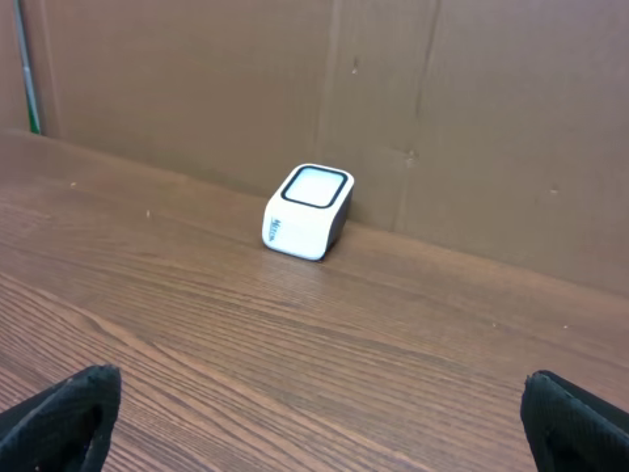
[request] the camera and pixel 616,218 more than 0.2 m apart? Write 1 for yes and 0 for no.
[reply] 1
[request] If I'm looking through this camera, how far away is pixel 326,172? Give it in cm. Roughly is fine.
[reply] 59 cm
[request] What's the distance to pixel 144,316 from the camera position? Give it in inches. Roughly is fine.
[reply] 16 in
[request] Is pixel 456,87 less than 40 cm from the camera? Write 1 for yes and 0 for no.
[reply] 0
